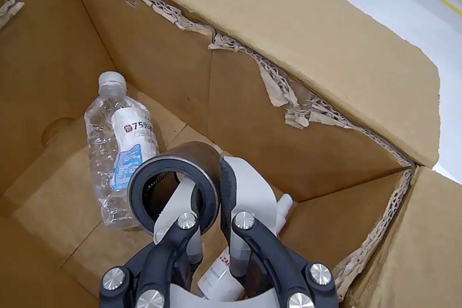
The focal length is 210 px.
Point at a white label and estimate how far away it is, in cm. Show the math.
Pixel: (217, 284)
Opposite edges: (210, 266), (241, 293)
Size in pixels = sqrt((241 - 210)^2 + (293 - 266)^2) = 41 px
Physical size ≈ 4.0 cm
Distance from the camera = focal length * physical size / size in pixels = 210 * 4.0 / 41 = 20.5 cm
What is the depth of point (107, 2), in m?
0.160
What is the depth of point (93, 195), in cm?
24.1
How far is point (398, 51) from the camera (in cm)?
13.6
